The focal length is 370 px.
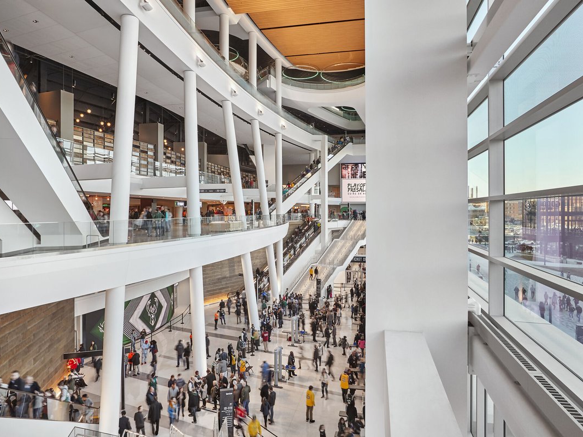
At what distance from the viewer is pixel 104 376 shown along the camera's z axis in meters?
7.72

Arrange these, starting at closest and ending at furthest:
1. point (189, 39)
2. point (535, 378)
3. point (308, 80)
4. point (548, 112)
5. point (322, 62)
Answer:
1. point (535, 378)
2. point (548, 112)
3. point (189, 39)
4. point (322, 62)
5. point (308, 80)

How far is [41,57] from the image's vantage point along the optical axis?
1653 centimetres

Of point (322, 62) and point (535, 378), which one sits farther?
point (322, 62)

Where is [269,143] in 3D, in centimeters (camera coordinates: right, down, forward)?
(-165, -554, 2733)

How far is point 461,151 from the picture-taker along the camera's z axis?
6.08 ft

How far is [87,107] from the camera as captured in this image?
2070 centimetres

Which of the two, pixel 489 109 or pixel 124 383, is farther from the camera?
pixel 124 383

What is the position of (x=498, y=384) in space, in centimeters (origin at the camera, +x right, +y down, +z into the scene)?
(103, 82, 182)

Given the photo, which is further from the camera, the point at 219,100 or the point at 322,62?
the point at 322,62

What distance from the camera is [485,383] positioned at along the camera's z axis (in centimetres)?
196

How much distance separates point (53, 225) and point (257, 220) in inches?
365

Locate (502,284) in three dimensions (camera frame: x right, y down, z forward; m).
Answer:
(1.43, 0.45, 2.49)

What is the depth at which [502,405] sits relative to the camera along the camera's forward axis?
6.04 ft

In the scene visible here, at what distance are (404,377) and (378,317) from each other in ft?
1.59

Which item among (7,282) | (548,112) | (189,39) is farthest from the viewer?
(189,39)

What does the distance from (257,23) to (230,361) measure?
14.9 metres

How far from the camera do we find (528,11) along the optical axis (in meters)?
1.54

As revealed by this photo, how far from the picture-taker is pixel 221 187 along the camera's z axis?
68.0ft

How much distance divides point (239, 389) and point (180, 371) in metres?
3.89

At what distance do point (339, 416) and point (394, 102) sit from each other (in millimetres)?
8516

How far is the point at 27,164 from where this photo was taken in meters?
6.73

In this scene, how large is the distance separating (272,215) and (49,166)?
1135 cm
